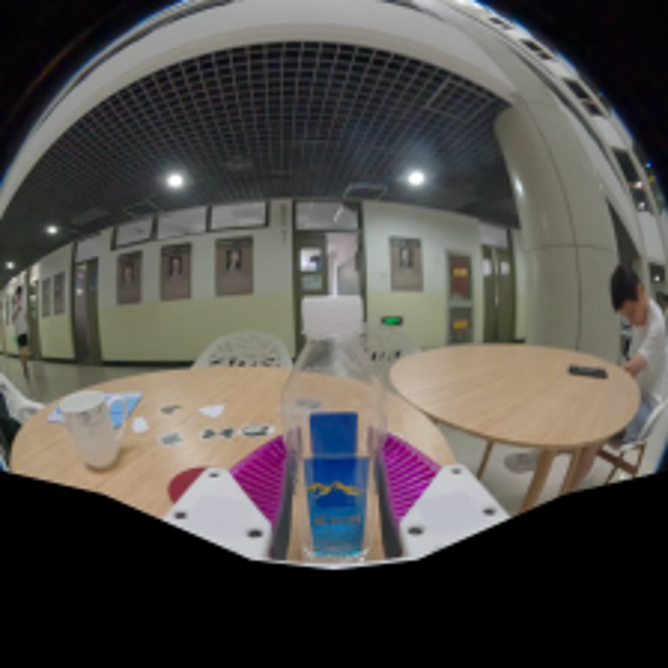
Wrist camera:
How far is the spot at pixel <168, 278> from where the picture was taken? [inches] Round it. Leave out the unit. 207
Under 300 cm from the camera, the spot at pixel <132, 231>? No.
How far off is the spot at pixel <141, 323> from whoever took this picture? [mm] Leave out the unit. 5243
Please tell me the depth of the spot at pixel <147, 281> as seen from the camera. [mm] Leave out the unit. 5148
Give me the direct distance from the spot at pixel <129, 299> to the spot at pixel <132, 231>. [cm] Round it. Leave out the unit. 183
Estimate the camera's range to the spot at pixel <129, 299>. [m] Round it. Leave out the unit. 5.09
